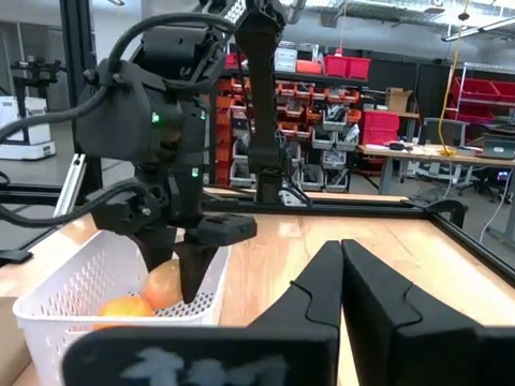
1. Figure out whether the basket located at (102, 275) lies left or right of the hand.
left
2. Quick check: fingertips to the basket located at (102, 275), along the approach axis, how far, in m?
0.230 m
